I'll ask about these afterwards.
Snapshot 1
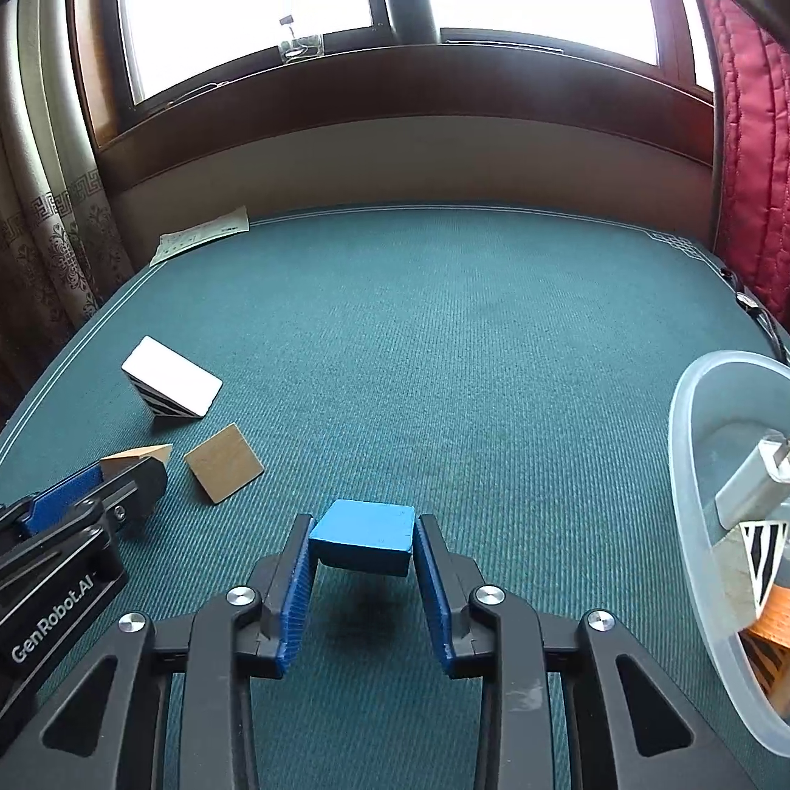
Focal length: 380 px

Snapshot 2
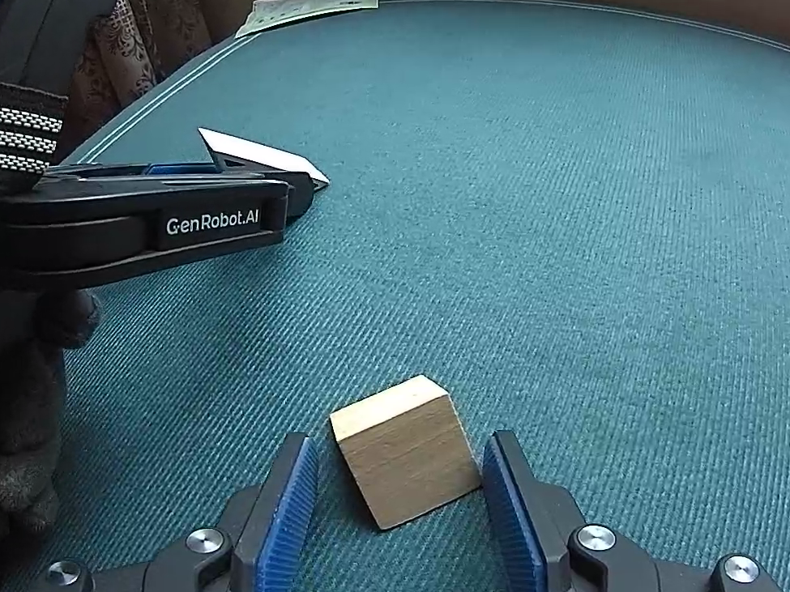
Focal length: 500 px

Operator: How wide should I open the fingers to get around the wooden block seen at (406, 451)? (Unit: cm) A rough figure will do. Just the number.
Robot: 3
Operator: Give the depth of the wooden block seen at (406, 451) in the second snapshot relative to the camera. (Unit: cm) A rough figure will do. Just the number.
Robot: 12
